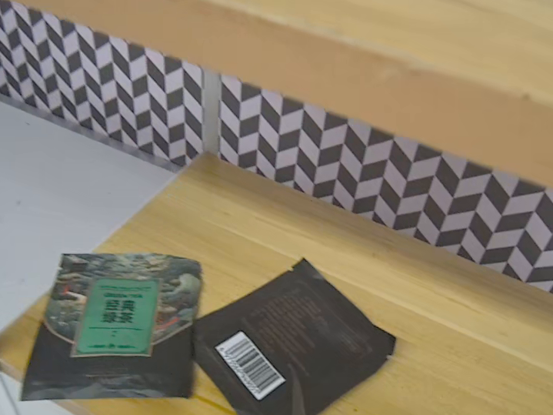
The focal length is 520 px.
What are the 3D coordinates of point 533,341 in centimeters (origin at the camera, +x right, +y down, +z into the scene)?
(13.8, 6.9, 27.9)

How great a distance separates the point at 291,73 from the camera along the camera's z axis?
97 millimetres

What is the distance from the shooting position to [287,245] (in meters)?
0.300

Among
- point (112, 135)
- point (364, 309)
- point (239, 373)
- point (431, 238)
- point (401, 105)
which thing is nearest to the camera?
point (401, 105)

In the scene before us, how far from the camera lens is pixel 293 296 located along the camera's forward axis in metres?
0.267

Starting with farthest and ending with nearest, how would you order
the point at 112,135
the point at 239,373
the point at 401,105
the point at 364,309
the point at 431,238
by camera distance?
the point at 112,135
the point at 431,238
the point at 364,309
the point at 239,373
the point at 401,105

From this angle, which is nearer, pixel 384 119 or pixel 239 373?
pixel 384 119

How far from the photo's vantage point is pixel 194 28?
3.97 inches

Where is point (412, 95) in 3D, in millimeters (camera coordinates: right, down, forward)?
(22, -16, 91)

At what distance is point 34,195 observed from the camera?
59.8 cm

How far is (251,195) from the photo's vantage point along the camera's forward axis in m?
0.332

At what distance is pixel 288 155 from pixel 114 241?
0.979ft

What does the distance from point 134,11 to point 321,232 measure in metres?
0.225

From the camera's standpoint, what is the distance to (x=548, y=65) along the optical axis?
3.63 inches

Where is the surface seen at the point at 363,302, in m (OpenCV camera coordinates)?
(0.047, 0.049, 0.279)

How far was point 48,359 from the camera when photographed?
0.217 meters

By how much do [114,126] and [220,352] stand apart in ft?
1.644

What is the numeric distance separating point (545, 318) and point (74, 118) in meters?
0.608

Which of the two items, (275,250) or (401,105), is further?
(275,250)

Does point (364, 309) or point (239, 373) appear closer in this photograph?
point (239, 373)

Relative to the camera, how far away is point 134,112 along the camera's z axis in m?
0.648

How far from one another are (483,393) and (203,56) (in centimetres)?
21.5

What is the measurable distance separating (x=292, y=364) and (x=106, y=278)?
10.3 cm
